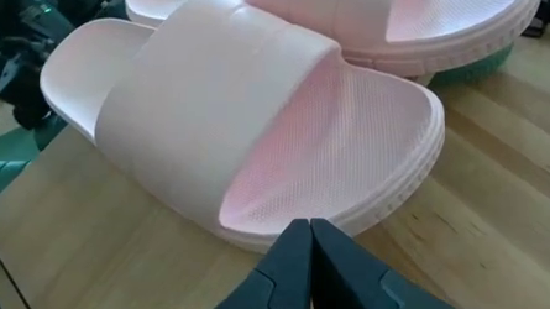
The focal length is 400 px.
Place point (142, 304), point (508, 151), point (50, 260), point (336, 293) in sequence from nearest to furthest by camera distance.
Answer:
point (336, 293) → point (142, 304) → point (50, 260) → point (508, 151)

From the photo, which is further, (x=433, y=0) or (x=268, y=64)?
(x=433, y=0)

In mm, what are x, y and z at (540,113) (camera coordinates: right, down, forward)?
(215, -33, 323)

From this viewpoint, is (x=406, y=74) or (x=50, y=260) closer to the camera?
(x=406, y=74)

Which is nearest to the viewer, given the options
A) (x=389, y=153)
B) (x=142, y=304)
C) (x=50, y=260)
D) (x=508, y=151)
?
(x=389, y=153)

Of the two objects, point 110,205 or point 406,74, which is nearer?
point 406,74

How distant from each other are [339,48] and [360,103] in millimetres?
25

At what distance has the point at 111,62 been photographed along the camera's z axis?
9.77 inches

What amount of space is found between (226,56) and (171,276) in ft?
0.343

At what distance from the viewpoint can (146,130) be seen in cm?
16.3

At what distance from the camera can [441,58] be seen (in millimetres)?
178

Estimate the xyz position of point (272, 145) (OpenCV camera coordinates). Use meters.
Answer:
(-0.001, -0.004, 0.165)

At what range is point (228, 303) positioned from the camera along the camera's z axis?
0.063 metres

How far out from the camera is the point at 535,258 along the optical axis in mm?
267

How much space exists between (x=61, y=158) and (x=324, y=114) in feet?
0.595

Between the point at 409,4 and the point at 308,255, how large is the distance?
0.511 ft

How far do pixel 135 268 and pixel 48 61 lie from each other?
157 mm

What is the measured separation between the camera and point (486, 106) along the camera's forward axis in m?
0.343

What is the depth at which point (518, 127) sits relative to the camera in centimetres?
32.3

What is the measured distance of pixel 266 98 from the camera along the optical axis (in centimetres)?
15.5

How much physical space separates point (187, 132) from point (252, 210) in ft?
0.132

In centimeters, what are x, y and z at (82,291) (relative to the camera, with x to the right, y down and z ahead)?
(-9.8, 6.9, 20.0)

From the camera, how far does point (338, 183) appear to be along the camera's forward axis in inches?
6.10
